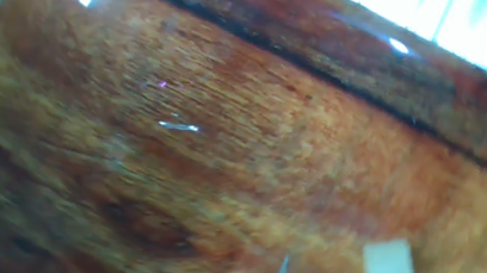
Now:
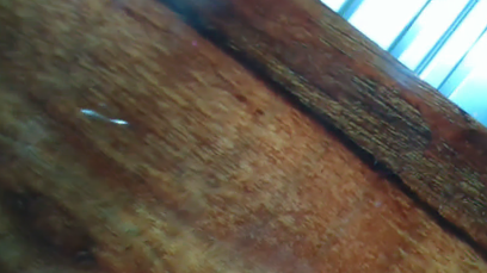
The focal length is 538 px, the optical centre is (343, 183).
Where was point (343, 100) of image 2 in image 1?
[376, 74]
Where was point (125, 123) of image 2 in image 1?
[198, 127]
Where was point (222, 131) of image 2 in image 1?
[280, 119]
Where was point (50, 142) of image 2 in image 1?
[135, 155]
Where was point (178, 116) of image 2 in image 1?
[241, 113]
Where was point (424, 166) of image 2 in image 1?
[454, 116]
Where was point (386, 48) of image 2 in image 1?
[402, 24]
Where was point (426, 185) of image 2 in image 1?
[459, 132]
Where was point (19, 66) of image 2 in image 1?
[95, 94]
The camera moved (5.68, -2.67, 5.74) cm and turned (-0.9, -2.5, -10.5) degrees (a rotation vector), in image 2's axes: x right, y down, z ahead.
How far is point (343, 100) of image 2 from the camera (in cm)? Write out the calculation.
In image 1: (376, 74)
Lens distortion: small
With the camera's turn undone = (376, 74) rotated by (0.9, 2.5, 10.5) degrees = (420, 75)
Shift in x = 420 - 343 = 77 px
Pixels from centre = 420 - 343 = 77 px
Depth = (focal length × move right - pixels from centre × move ahead) / shift = (538 × 5.68 - 77 × 5.74) / 77 = (3055.84 - 441.98) / 77 = 2613.86 / 77 = 33.9 cm
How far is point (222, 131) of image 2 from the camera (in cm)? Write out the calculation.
In image 1: (280, 119)
Lens distortion: small
With the camera's turn undone = (280, 119) rotated by (0.9, 2.5, 10.5) degrees = (317, 102)
Shift in x = 317 - 222 = 95 px
Pixels from centre = 317 - 343 = -26 px
Depth = (focal length × move right - pixels from centre × move ahead) / shift = (538 × 5.68 - (-26) × 5.74) / 95 = (3055.84 - (-149.24)) / 95 = 3205.08 / 95 = 33.7 cm
